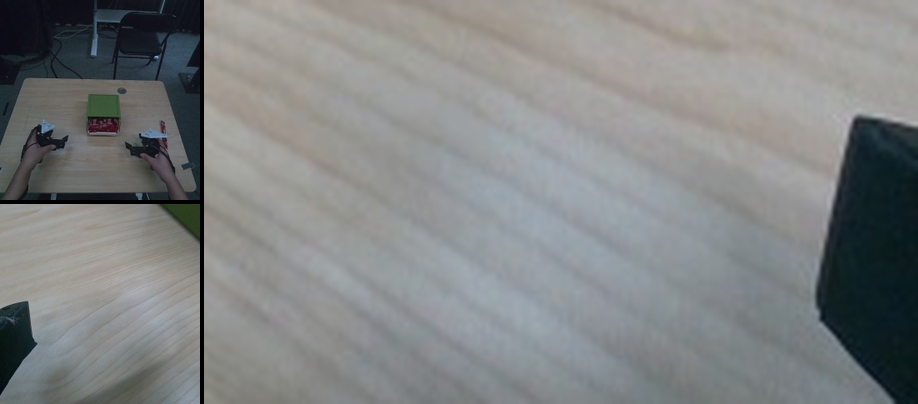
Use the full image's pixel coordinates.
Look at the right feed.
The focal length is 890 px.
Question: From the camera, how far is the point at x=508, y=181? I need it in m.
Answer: 0.142 m.

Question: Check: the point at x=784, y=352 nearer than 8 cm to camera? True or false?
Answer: False.

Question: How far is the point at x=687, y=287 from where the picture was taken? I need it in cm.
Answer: 13.6 cm.

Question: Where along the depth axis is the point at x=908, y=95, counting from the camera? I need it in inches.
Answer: 6.1 in.

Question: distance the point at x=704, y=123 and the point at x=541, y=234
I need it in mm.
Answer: 34 mm.

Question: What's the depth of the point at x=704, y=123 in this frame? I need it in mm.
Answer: 150 mm.

